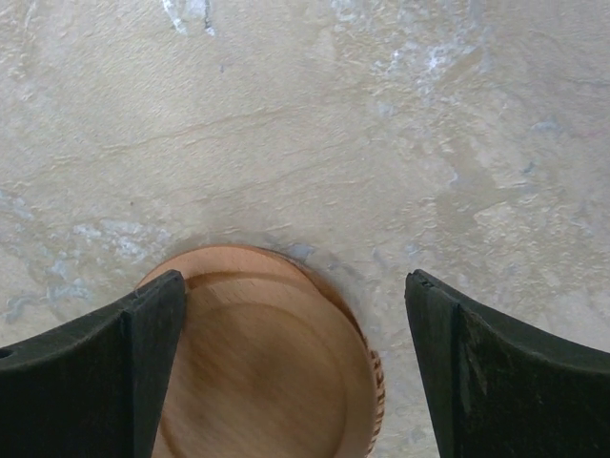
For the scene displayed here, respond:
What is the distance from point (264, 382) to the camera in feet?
0.516

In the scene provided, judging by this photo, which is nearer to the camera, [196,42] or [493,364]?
[493,364]

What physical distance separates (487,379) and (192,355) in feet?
0.352

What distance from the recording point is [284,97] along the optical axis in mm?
164

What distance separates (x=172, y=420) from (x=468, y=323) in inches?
4.74

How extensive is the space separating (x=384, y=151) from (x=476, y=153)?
0.128ft

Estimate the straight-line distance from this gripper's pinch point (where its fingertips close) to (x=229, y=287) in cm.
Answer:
2.4

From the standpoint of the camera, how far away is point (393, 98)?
0.166 metres

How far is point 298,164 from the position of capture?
17.1 cm

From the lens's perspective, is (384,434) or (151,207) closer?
(151,207)

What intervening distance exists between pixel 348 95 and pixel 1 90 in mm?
134

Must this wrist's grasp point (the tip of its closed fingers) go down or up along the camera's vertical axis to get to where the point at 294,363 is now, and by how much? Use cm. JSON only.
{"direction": "down", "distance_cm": 3.3}

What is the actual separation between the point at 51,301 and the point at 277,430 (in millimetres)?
114

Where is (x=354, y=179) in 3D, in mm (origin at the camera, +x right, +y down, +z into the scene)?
(20, -20, 174)

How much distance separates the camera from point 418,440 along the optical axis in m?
0.213

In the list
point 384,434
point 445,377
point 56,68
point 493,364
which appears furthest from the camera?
point 384,434

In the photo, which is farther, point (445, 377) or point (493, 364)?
point (445, 377)

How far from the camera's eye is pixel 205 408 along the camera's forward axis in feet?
0.518

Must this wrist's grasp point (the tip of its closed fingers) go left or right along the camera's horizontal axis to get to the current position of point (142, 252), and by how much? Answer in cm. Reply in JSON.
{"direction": "left", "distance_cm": 6.6}

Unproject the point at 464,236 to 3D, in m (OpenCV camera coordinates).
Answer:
(0.071, 0.003, 0.184)

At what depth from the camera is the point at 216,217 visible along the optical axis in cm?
17.5

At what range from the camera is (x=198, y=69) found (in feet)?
0.521

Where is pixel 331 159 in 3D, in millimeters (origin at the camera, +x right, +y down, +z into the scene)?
(11, -28, 171)

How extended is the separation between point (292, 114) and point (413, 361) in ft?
0.421

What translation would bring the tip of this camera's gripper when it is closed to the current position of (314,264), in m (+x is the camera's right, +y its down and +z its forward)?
(0.008, -0.002, 0.033)

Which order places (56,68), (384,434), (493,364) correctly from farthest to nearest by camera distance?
(384,434) → (56,68) → (493,364)

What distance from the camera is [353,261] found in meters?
0.184
